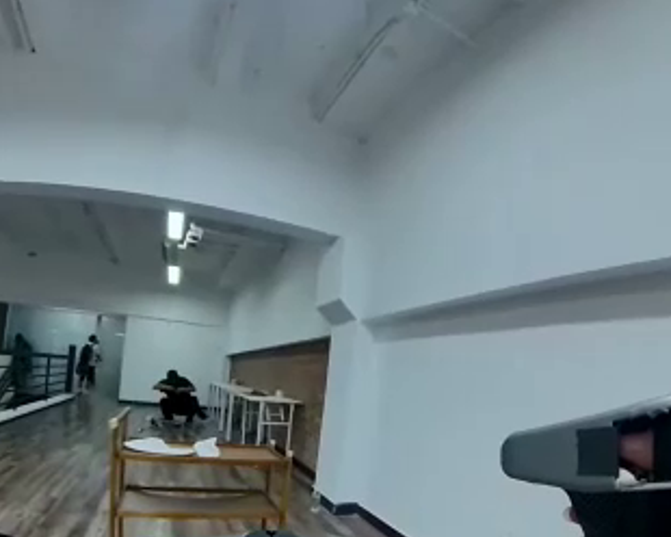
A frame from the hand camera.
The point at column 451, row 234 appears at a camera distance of one hundred ninety-two centimetres.
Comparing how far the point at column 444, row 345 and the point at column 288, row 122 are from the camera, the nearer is the point at column 444, row 345.
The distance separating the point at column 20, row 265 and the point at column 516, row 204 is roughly six hundred fifty-eight centimetres.
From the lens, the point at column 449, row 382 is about one hundred seventy-nine centimetres away.
